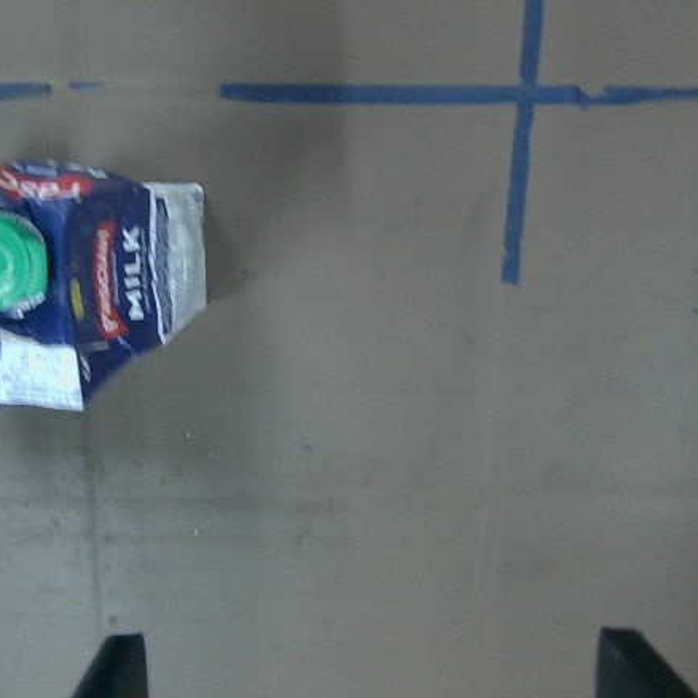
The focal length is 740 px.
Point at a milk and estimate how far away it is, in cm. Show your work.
Position in the image: (37, 313)
Edges: (54, 163), (54, 408)
Size in pixels = 408 − 163 = 245 px
Actual size ≈ 8.5 cm
Distance from the camera = focal length × actual size ÷ size in pixels = 740 × 8.5 ÷ 245 = 25.7 cm
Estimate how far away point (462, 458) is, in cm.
45.3
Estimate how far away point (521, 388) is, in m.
0.44
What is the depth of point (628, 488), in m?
0.46
